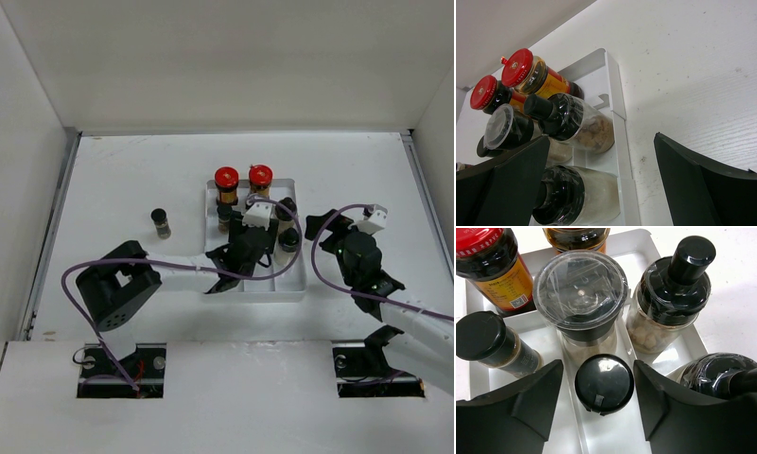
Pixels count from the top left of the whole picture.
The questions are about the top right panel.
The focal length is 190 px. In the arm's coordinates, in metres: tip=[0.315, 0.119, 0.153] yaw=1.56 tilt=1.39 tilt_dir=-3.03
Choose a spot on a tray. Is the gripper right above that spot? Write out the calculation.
Tray: at (613, 89)
Spot straight below the gripper: (658, 167)
Error right in the image ≈ -0.042 m
Error up in the image ≈ 0.119 m
Image right, in the arm's axes = (cos(yaw), sin(yaw)) = (cos(1.56), sin(1.56)) = (0.011, 1.000)
Image up, in the arm's axes = (-sin(yaw), cos(yaw)) = (-1.000, 0.011)
Move = error right * image right + error up * image up = -0.042 * (0.011, 1.000) + 0.119 * (-1.000, 0.011) = (-0.119, -0.041) m
Target = tip + move = (0.315, 0.119) + (-0.119, -0.041) = (0.196, 0.078) m
Distance to move = sqrt((-0.119)^2 + (-0.041)^2) = 0.126 m
Lined up (within 0.02 m)? 0.126 >= 0.02, so no
